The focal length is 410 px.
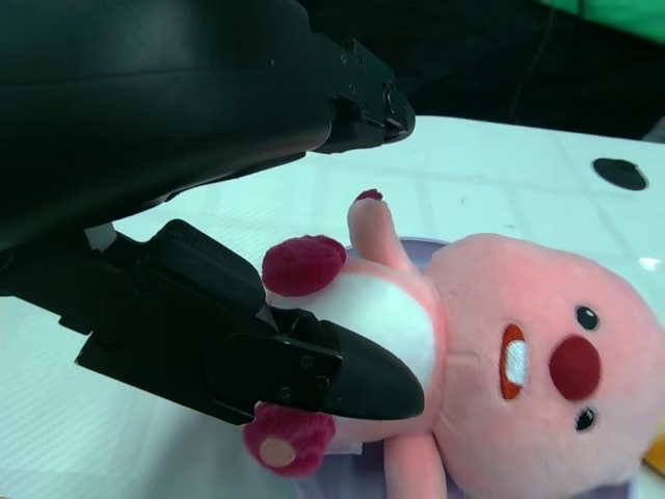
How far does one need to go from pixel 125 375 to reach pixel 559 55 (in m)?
0.776

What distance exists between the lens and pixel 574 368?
14.6 centimetres

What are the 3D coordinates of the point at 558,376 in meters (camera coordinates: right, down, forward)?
(0.079, 0.046, 0.146)

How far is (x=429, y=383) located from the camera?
150mm

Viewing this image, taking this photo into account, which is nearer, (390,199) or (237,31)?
(237,31)

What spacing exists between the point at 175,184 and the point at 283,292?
0.091m

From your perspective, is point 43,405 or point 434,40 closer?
point 43,405

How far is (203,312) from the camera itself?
86 mm

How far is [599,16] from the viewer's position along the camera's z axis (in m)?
0.618

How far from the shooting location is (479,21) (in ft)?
2.103

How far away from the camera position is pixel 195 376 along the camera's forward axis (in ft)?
0.296

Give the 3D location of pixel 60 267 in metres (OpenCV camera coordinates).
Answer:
(-0.051, 0.003, 0.075)

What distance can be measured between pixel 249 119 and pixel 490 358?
0.123m

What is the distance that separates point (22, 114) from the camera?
0.165ft

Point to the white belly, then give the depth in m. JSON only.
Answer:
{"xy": [387, 318], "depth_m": 0.147}

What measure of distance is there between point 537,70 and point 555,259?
0.629 metres

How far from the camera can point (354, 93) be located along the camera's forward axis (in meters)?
0.114

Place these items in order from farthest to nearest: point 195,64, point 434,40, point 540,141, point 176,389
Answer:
point 434,40 > point 540,141 > point 176,389 > point 195,64
